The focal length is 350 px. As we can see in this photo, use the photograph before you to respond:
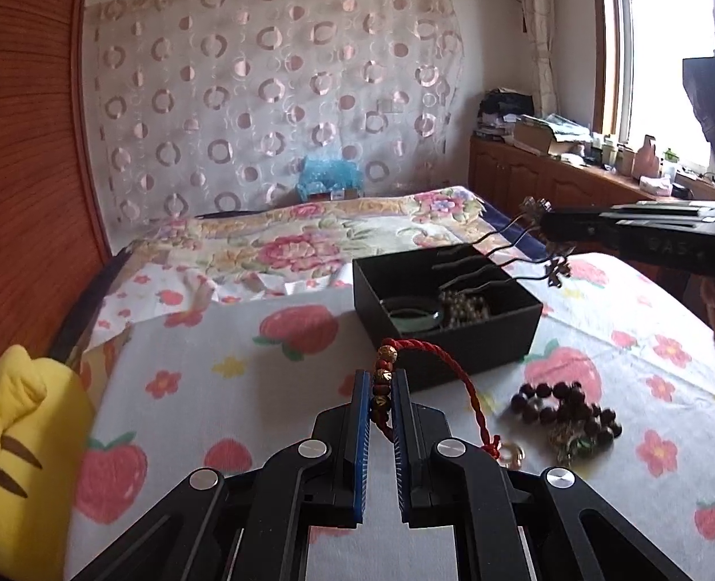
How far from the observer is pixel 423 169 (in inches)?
83.53

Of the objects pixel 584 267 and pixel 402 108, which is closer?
pixel 584 267

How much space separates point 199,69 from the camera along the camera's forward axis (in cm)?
153.6

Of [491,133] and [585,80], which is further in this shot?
[491,133]

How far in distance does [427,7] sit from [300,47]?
82.7 cm

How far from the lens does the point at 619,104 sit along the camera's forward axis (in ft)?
4.60

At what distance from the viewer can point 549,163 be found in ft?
5.00

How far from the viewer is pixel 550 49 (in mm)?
1562

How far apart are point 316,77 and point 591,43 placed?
1.65 m

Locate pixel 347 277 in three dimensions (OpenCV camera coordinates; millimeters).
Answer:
(-26, -33, 923)

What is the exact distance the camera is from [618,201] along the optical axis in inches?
45.61

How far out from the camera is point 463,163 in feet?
7.27

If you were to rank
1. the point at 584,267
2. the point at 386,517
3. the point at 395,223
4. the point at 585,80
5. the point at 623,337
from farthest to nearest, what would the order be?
1. the point at 585,80
2. the point at 395,223
3. the point at 584,267
4. the point at 623,337
5. the point at 386,517

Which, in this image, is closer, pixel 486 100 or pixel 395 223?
pixel 395 223

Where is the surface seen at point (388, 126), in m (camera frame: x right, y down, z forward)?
(0.178, -1.004, 1.984)

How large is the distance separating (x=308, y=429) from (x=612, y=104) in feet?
7.34

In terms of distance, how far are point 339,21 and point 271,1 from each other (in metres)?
0.42

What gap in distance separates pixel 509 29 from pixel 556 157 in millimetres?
1158

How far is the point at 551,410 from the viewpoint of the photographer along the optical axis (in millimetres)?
219

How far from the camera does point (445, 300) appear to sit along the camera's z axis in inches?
13.54

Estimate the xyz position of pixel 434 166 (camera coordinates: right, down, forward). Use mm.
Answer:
(485, -800, 2130)

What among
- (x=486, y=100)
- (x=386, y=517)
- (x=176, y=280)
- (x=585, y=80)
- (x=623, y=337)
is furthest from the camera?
(x=486, y=100)

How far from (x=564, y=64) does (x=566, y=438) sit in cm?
231.2
